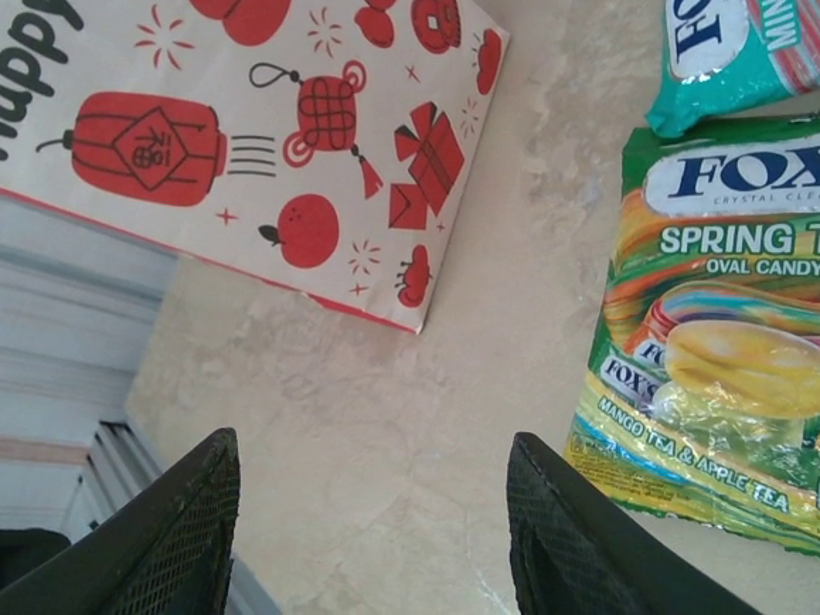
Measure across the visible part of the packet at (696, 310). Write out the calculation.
Physical size ≈ 15.6 cm
Edge pixels: (696, 132), (696, 519)
Size in the image = 519 − 132 = 387 px
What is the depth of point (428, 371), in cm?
33.6
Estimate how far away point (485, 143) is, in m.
0.359
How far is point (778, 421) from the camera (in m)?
0.181
